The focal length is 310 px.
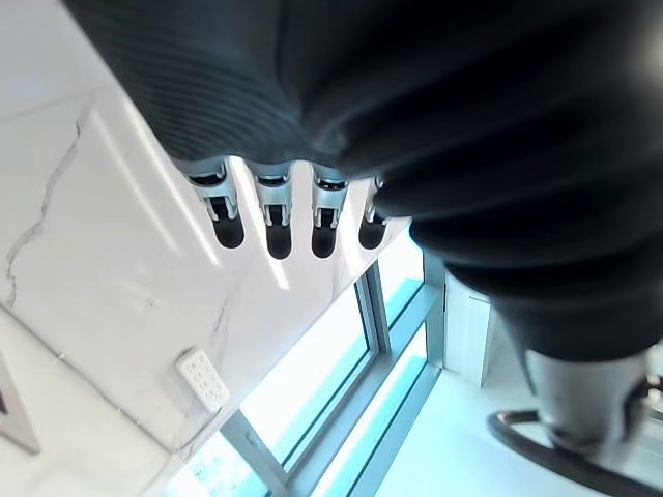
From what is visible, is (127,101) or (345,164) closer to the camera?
(345,164)

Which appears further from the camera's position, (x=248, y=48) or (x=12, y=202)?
(x=12, y=202)

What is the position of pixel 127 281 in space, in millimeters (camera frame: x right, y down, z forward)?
(-443, 50, 651)

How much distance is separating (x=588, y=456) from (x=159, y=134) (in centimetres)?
28.8

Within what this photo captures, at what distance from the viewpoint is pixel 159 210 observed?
66.2cm

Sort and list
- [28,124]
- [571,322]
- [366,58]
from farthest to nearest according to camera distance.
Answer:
[28,124]
[571,322]
[366,58]

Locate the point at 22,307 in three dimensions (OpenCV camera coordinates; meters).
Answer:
(-0.548, 0.086, 0.532)

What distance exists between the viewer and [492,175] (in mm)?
60

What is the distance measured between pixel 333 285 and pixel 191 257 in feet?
1.892

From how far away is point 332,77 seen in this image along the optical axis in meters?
0.057

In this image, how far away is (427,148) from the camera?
60 millimetres

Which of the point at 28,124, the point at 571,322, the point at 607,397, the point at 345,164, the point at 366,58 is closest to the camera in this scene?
the point at 366,58

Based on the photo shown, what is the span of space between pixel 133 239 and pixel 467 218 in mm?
726

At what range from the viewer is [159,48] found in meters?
0.066

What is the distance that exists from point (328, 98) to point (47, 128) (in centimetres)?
66.3

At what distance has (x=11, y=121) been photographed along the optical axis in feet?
1.515

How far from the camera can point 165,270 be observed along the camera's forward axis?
70.4cm

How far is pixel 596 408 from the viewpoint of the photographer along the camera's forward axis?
0.561 ft

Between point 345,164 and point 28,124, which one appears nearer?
point 345,164

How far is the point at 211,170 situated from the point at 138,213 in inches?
24.94

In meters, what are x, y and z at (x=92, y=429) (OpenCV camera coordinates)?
(-0.438, 0.303, 0.549)

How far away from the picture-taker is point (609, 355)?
132mm

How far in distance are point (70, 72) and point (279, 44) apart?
666 millimetres
